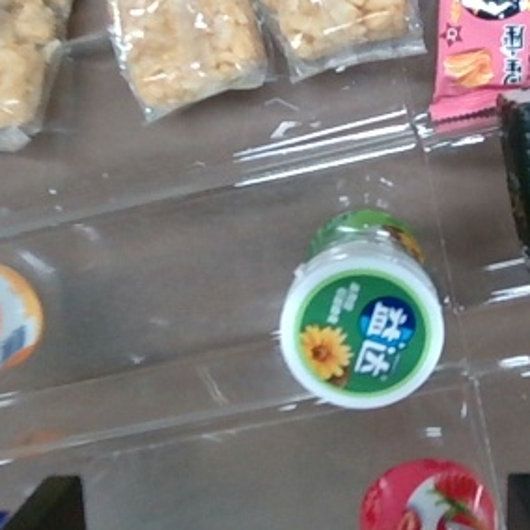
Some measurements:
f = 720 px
[INFO] grip width for the green flower label at pixel [362, 325]: 4.2 centimeters.
